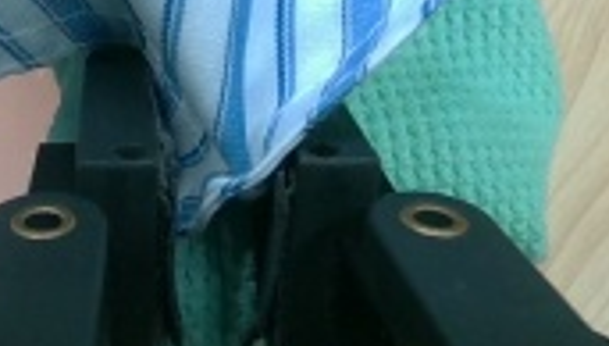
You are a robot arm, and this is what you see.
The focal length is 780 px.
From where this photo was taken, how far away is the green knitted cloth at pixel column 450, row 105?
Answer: About 4.2 inches.
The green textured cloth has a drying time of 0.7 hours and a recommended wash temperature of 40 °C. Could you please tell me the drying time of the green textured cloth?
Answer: 0.7 hours
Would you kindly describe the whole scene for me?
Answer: Two black gripper fingers reach in from the bottom of the view, with part of a blue and white striped cloth between them. A green cloth with a bumpy texture lies beneath, and a light wood-like surface shows at the right. There is also a plain pinkish area at the left edge.
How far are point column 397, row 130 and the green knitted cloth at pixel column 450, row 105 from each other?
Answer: About 0.3 inches.
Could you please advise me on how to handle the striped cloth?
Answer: Pinch a fold of it firmly between the fingers and lift it slowly so that it doesn't slip or drag other things along.
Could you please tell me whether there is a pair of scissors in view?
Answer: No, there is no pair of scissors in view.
